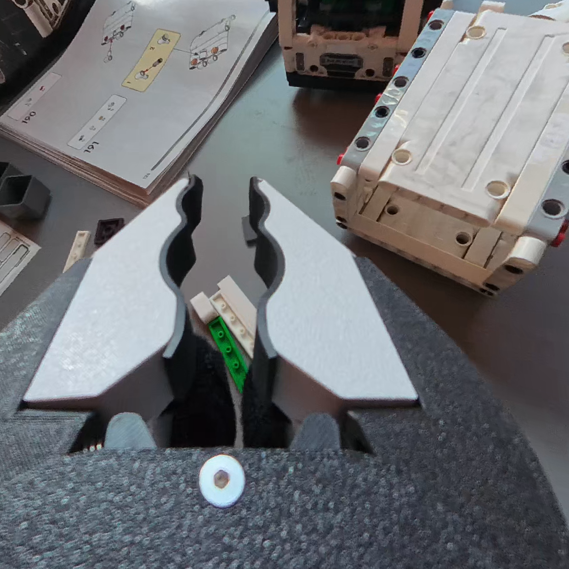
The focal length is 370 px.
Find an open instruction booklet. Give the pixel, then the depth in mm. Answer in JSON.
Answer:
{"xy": [150, 88], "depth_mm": 243}

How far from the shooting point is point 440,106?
0.144 m

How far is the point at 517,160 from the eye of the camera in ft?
0.443

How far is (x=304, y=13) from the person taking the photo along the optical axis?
0.199m

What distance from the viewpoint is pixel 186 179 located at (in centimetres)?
11.9

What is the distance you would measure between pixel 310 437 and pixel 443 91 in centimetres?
14.1

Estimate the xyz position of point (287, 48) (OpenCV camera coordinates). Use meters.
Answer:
(0.001, -0.139, 0.200)

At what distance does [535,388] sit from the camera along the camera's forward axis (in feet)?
0.548

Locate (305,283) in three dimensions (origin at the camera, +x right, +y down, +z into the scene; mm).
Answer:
(4, -1, 91)

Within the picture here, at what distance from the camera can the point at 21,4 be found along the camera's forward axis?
236 millimetres

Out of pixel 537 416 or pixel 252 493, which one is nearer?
pixel 252 493

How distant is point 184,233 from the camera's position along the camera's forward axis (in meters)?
0.101

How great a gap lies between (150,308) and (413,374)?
0.053 metres

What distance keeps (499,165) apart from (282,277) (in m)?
0.095

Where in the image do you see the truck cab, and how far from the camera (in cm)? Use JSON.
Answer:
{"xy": [360, 11], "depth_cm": 18.3}

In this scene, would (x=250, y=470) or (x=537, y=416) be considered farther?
(x=537, y=416)

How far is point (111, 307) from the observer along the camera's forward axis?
0.078 meters

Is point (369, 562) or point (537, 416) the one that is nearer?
point (369, 562)

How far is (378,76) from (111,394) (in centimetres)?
21.1
